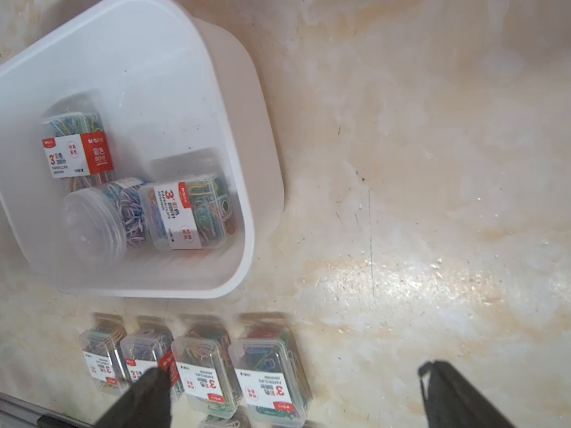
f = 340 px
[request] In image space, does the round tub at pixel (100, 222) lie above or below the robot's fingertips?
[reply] The round tub at pixel (100, 222) appears above the robot's fingertips in the camera image.
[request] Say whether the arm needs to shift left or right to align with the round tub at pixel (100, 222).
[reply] I'd say left.
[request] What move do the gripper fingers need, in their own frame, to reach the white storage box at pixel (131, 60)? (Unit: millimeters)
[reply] Approximately 127 millimetres left, 62 millimetres up and 214 millimetres forward.
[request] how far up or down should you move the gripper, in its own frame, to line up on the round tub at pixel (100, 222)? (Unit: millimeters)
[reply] The up/down offset of the round tub at pixel (100, 222) from the tool axis, in the gripper's own frame, is 39 millimetres down.
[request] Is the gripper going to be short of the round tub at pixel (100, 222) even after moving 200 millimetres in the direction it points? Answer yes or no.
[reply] no
